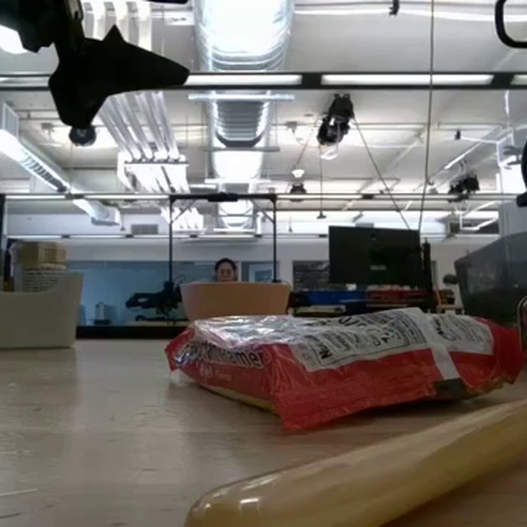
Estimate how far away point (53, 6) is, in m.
0.296
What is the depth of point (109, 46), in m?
0.335
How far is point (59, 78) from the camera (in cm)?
33.5
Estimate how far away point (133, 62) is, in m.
0.327
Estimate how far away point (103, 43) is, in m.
0.337
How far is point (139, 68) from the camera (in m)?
0.324
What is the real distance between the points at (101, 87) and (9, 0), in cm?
7.1
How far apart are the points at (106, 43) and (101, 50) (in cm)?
0.8
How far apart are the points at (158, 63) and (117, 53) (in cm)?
3.2
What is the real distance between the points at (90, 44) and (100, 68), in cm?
2.5
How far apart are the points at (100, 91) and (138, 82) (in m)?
0.029
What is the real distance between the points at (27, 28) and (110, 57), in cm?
5.5
